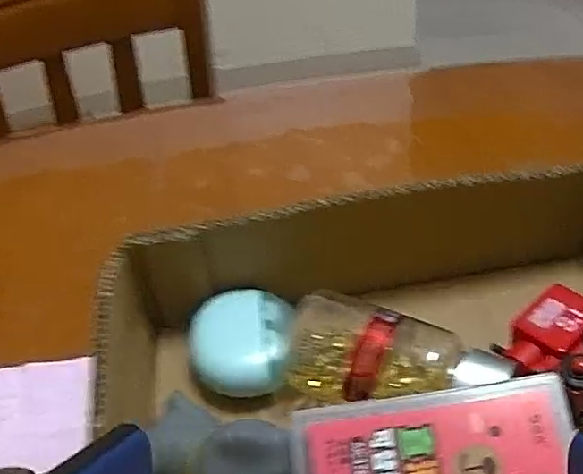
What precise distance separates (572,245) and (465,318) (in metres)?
0.078

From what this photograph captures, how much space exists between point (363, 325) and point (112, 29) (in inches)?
22.12

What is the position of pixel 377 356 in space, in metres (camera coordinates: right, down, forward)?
(0.033, 0.046, 0.255)

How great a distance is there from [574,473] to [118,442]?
3.69 inches

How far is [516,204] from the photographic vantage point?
31.7cm

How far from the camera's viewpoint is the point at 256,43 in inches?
81.09

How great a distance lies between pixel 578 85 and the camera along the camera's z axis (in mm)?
517

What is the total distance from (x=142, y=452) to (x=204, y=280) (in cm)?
18.8

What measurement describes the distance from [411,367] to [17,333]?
23.2 cm

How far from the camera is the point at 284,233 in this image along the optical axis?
0.310 metres

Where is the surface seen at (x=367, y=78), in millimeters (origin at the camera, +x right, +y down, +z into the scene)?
(61, -133, 543)

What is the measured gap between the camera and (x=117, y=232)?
418mm

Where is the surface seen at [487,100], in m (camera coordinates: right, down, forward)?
(0.153, -0.109, 0.503)

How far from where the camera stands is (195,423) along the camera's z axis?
243mm

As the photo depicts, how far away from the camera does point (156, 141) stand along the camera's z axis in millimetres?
497

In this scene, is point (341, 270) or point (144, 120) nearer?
point (341, 270)

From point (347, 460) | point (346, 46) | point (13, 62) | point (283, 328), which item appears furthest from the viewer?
point (346, 46)

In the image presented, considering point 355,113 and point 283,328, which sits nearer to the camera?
point 283,328

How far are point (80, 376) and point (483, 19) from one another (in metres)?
2.461

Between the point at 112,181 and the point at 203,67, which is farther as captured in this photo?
the point at 203,67

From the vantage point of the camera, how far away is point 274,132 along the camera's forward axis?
49.0cm

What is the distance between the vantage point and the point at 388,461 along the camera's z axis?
19.1 centimetres

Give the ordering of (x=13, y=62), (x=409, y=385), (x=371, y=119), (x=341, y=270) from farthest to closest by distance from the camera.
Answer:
(x=13, y=62), (x=371, y=119), (x=341, y=270), (x=409, y=385)
